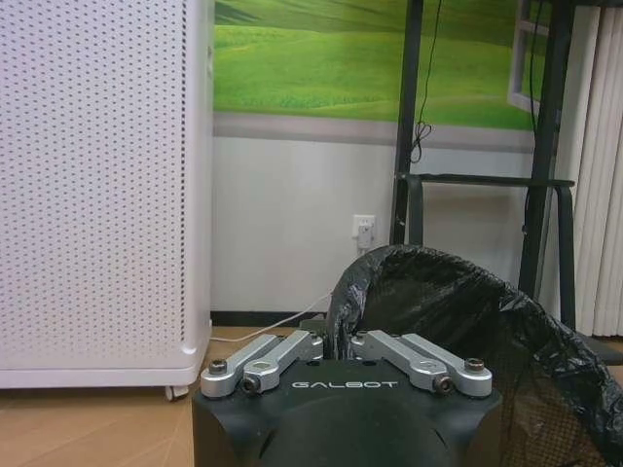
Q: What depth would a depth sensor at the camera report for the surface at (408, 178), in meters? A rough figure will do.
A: 1.2 metres
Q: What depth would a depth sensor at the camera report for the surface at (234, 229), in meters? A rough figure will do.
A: 1.4 metres
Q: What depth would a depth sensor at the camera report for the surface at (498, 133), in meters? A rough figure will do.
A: 1.4 metres
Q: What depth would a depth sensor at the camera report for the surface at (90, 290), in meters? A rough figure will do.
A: 0.8 metres
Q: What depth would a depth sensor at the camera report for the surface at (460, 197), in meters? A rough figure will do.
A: 1.5 metres
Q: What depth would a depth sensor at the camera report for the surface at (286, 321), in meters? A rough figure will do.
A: 1.4 metres
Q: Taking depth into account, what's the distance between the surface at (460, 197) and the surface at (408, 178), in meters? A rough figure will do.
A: 0.4 metres
